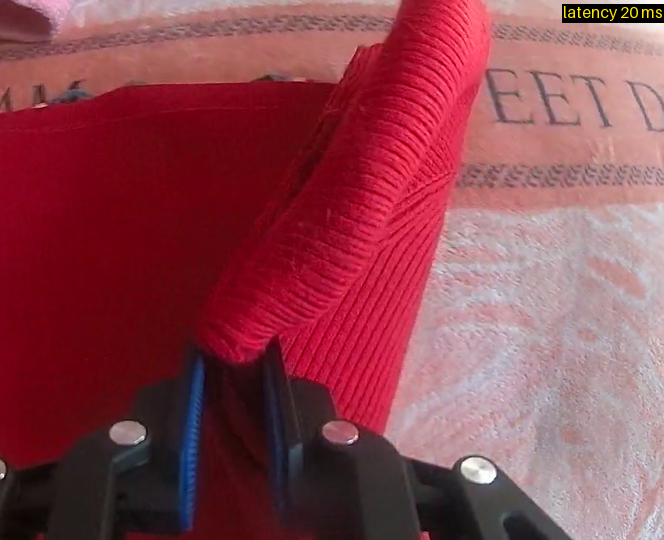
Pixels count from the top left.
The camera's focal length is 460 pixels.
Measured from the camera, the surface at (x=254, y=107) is 22.1 centimeters away.
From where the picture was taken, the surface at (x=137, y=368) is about 19.8 centimeters away.
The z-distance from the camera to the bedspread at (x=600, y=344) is 21.4 centimeters.
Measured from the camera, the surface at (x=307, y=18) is 26.0 centimeters away.
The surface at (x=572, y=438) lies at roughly 20.3 centimeters from the camera.
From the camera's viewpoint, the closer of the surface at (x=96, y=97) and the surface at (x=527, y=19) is the surface at (x=96, y=97).
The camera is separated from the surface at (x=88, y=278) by 20.8 centimeters.
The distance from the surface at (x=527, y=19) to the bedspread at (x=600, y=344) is 21.7 centimeters.
